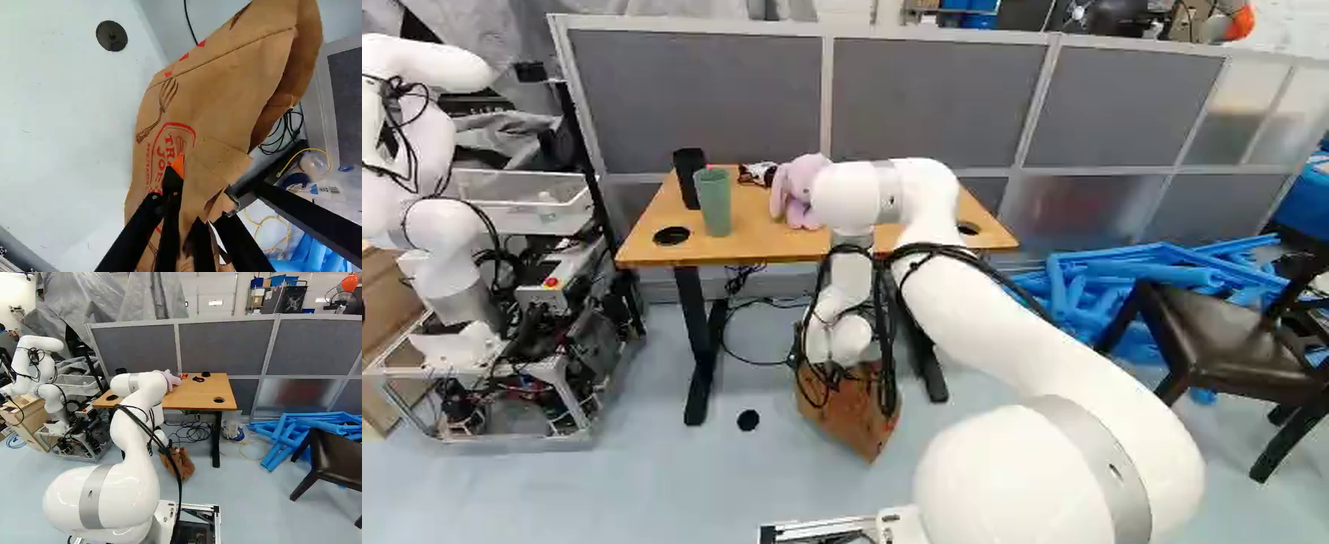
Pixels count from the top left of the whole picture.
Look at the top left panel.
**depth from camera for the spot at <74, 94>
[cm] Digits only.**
33.3

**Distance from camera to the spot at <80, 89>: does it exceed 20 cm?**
Yes

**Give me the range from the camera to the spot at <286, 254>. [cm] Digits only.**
86.4

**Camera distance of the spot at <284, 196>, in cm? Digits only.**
47.5

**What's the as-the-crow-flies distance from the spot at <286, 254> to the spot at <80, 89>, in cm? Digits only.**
137.9

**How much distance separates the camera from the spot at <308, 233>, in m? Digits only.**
0.384

